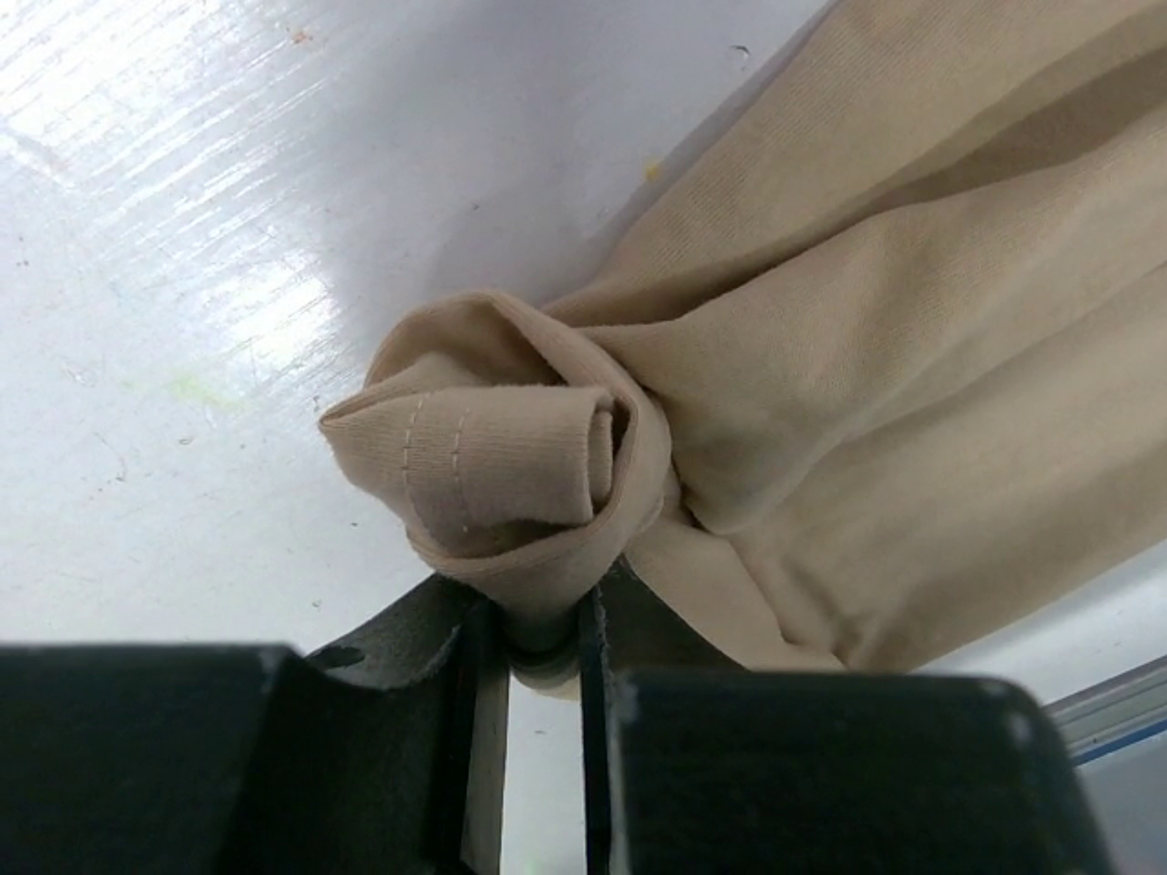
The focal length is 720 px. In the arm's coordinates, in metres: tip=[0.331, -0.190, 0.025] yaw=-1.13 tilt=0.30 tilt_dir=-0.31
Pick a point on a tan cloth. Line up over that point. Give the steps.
Tan cloth: pixel (852, 392)
Spot straight below the gripper: (541, 479)
Error right in the image ≈ 0.061 m
Error up in the image ≈ 0.026 m
Image right, in the arm's axes = (cos(yaw), sin(yaw)) = (cos(-1.13), sin(-1.13)) = (0.427, -0.904)
Image up, in the arm's axes = (-sin(yaw), cos(yaw)) = (0.904, 0.427)
Move = error right × image right + error up × image up = 0.061 × (0.427, -0.904) + 0.026 × (0.904, 0.427) = (0.050, -0.044) m
Goal = tip + move = (0.331, -0.190) + (0.050, -0.044) = (0.381, -0.234) m
Distance to move = √(0.050² + (-0.044)²) = 0.067 m
Lined up to begin with (within 0.02 m)? 0.067 ≥ 0.02, so no
